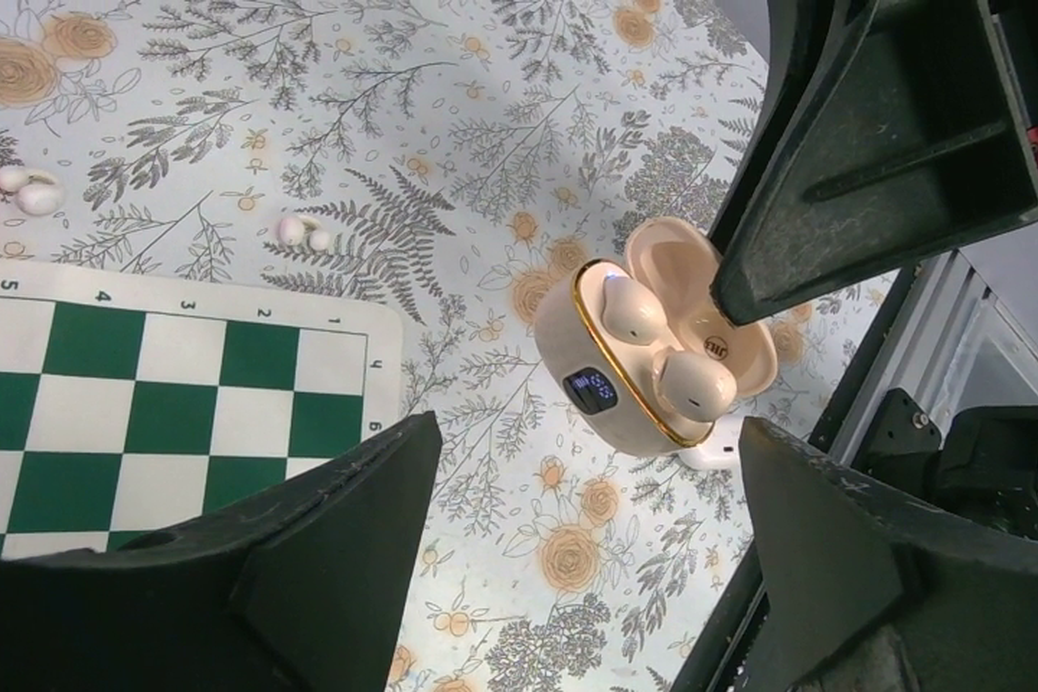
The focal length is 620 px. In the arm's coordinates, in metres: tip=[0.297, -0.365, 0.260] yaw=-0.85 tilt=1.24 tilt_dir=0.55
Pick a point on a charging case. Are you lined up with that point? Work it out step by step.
Charging case: pixel (603, 368)
Where the gripper would land if lowered vertically: (404, 509)
Error right in the picture ≈ 0.002 m
Error up in the picture ≈ 0.014 m
Picture right, in the arm's axes = (cos(yaw), sin(yaw)) = (cos(-0.85), sin(-0.85)) = (0.660, -0.751)
Picture up, in the arm's axes = (-sin(yaw), cos(yaw)) = (0.751, 0.660)
Move = error right · picture right + error up · picture up = 0.002 · (0.660, -0.751) + 0.014 · (0.751, 0.660) = (0.012, 0.008) m
Goal = tip + move = (0.297, -0.365) + (0.012, 0.008) = (0.309, -0.357) m
Distance to move = √(0.012² + 0.008²) = 0.014 m
Lined up (within 0.02 m)? 0.014 < 0.02, so yes
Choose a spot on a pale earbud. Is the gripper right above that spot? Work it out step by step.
Pale earbud: pixel (632, 317)
Where the gripper would land if lowered vertically: (404, 509)
Error right in the picture ≈ 0.004 m
Error up in the picture ≈ 0.024 m
Picture right, in the arm's axes = (cos(yaw), sin(yaw)) = (cos(-0.85), sin(-0.85)) = (0.660, -0.751)
Picture up, in the arm's axes = (-sin(yaw), cos(yaw)) = (0.751, 0.660)
Move = error right · picture right + error up · picture up = 0.004 · (0.660, -0.751) + 0.024 · (0.751, 0.660) = (0.021, 0.013) m
Goal = tip + move = (0.297, -0.365) + (0.021, 0.013) = (0.318, -0.352) m
Distance to move = √(0.021² + 0.013²) = 0.025 m
Lined up (within 0.02 m)? 0.025 ≥ 0.02, so no
